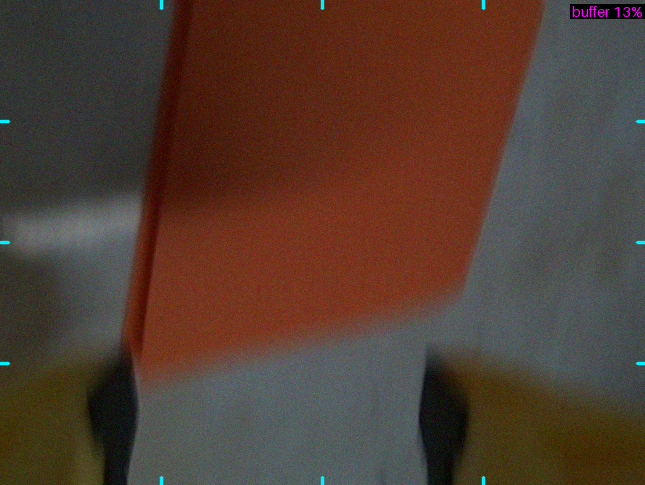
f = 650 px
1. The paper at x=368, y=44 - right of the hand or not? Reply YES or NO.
YES.
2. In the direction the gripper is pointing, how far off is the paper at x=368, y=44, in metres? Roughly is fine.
About 0.05 m.
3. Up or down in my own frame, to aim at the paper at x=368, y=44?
Up.
